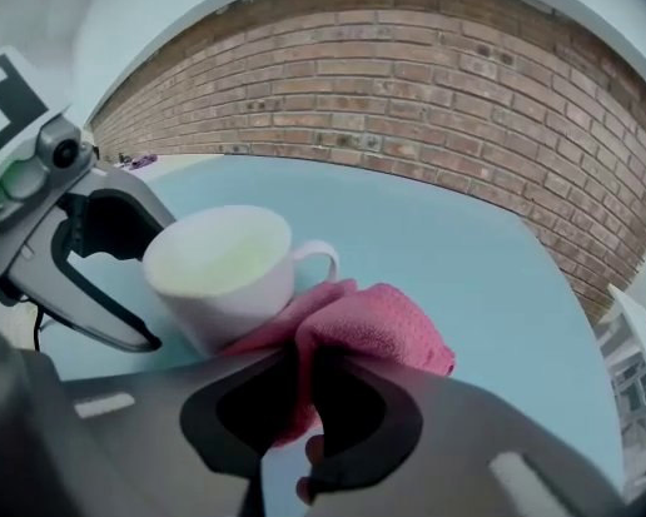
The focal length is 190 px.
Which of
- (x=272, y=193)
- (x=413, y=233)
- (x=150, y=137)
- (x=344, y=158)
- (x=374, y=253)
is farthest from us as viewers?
(x=150, y=137)

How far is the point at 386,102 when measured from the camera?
0.451 m

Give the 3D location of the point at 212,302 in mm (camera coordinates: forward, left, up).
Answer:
(64, 42, -17)

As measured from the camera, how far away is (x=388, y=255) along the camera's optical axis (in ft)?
0.789

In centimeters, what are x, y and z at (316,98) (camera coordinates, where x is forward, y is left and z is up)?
(51.1, 1.4, 53.1)

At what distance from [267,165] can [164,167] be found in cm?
53.7

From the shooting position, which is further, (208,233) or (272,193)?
(272,193)

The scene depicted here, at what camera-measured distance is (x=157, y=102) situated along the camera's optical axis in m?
0.714

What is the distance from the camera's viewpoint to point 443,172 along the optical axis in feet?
1.651

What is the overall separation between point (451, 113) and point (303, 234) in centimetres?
56.0

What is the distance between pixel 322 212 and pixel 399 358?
275mm

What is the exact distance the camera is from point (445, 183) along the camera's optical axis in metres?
0.520

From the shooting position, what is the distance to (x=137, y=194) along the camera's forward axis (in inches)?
3.67

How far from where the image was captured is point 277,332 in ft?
0.330

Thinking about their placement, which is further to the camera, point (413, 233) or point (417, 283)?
point (413, 233)

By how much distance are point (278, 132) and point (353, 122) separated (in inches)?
11.53

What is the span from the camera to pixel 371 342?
9.2 centimetres

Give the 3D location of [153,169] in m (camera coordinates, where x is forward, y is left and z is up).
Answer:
(0.621, 0.770, 0.407)

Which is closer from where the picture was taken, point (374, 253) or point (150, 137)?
point (374, 253)

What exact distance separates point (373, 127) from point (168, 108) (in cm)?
118.7

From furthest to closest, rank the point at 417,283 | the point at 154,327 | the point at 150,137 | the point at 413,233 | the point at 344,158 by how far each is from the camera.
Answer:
the point at 150,137 → the point at 344,158 → the point at 413,233 → the point at 417,283 → the point at 154,327

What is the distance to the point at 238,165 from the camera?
1.899 feet

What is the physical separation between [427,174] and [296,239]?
20.27 inches
